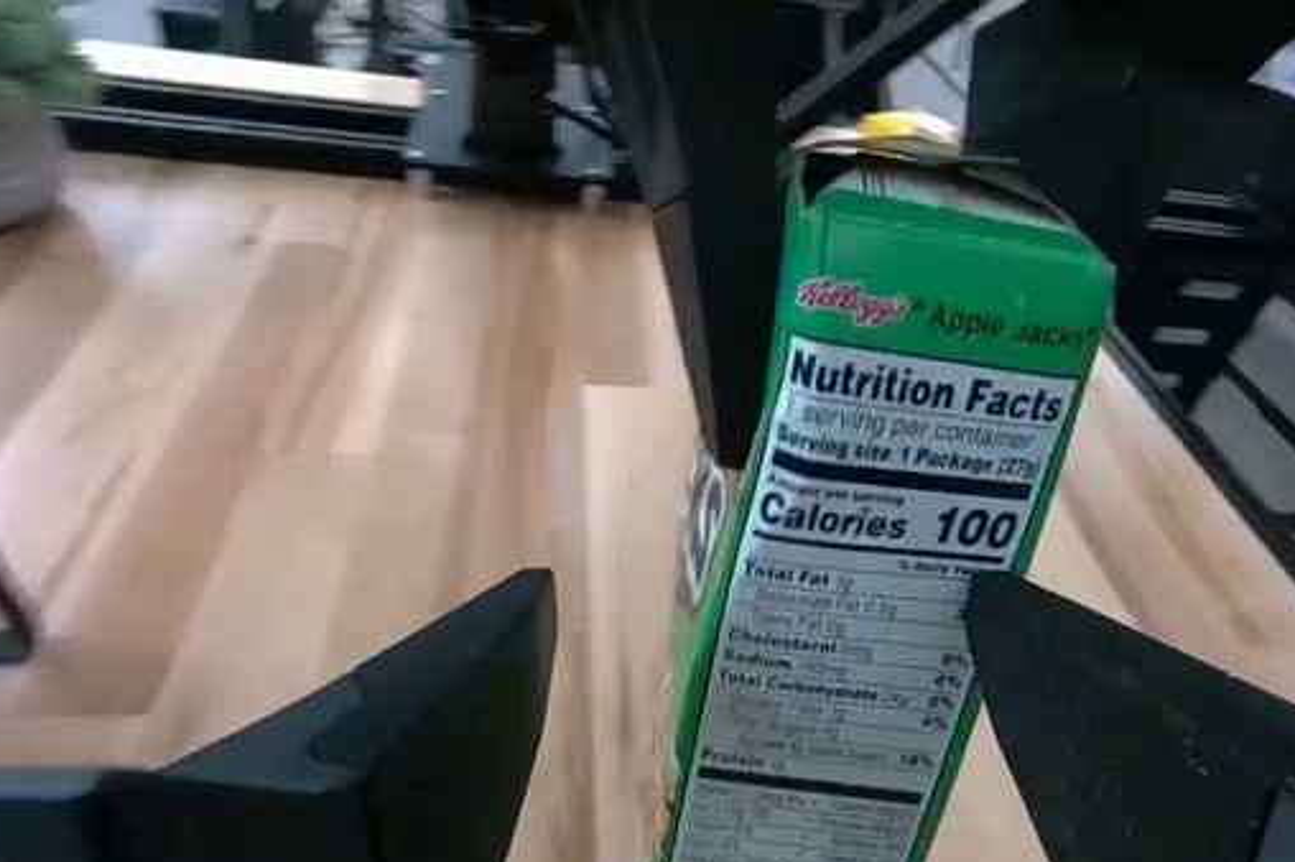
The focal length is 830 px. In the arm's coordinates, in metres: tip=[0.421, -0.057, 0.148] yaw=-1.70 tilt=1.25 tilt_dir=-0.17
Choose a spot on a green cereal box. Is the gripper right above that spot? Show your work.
Green cereal box: at (944, 284)
Going straight down, the gripper lands at: (775, 610)
Offset right in the image ≈ 0.011 m
Offset up in the image ≈ 0.013 m
Image right, in the arm's axes = (cos(yaw), sin(yaw)) = (cos(-1.70), sin(-1.70)) = (-0.129, -0.992)
Image up, in the arm's axes = (-sin(yaw), cos(yaw)) = (0.992, -0.129)
Move = offset right * image right + offset up * image up = 0.011 * (-0.129, -0.992) + 0.013 * (0.992, -0.129) = (0.011, -0.013) m
New position = tip + move = (0.421, -0.057) + (0.011, -0.013) = (0.432, -0.070) m
Distance to move = sqrt(0.011^2 + (-0.013)^2) = 0.017 m
Lined up (within 0.02 m)? 0.017 < 0.02, so yes
